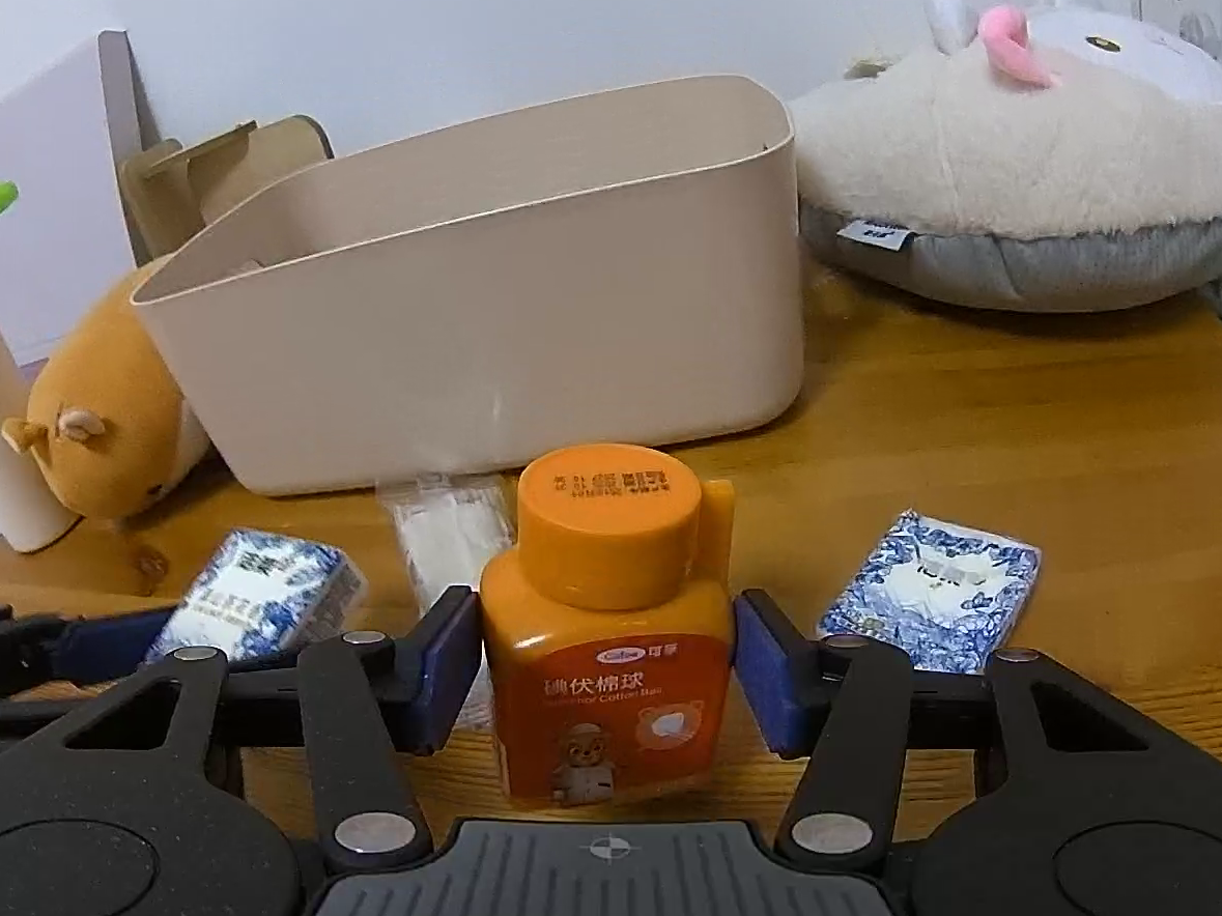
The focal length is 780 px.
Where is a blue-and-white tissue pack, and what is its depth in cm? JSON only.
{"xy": [936, 589], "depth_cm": 20.7}
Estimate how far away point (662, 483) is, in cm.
13.5
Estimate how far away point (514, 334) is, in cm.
27.6
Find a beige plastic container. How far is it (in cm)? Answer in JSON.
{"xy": [487, 294], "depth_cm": 26.6}
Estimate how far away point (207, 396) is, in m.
0.31
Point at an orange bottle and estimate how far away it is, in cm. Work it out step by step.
Location: (608, 611)
Edges: (484, 624), (731, 626)
Size in pixels = √((731 - 484)² + (626 - 624)²) = 247 px
Physical size ≈ 4.2 cm
Depth = focal length · physical size / size in pixels = 780 · 4.2 / 247 = 13.3 cm
